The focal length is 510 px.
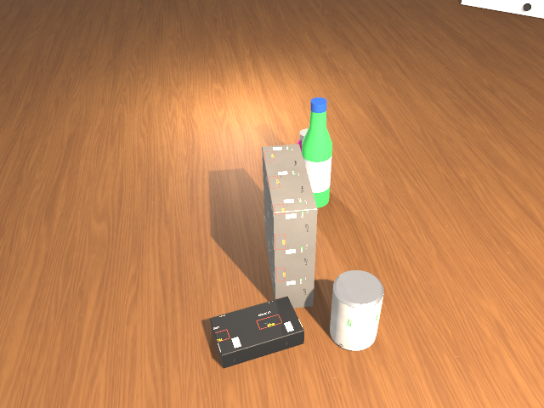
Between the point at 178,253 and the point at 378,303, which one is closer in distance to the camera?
the point at 378,303

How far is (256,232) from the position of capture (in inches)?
39.76

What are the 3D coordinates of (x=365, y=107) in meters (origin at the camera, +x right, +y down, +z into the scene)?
(0.256, -0.263, 1.393)

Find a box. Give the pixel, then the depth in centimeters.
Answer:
(289, 223), 74.0 centimeters

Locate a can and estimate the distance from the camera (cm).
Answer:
[355,309], 72.7 cm

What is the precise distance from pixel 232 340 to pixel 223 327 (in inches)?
1.10

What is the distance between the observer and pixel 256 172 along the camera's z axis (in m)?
1.166

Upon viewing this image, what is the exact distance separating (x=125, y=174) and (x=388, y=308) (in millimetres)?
663

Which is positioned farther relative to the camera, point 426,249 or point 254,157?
point 254,157

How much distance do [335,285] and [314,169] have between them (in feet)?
1.024

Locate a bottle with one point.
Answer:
(318, 152)

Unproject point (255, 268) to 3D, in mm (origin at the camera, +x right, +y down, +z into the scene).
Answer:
(-30, 117, 935)

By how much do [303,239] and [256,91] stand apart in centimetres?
81.8

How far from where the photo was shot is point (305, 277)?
0.815 meters

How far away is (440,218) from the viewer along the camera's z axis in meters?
1.029

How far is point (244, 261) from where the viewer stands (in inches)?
37.35

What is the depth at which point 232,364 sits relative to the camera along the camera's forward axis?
77.4 centimetres

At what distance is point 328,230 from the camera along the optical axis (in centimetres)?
100.9

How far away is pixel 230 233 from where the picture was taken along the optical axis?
101.0cm

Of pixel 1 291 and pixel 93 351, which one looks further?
pixel 1 291
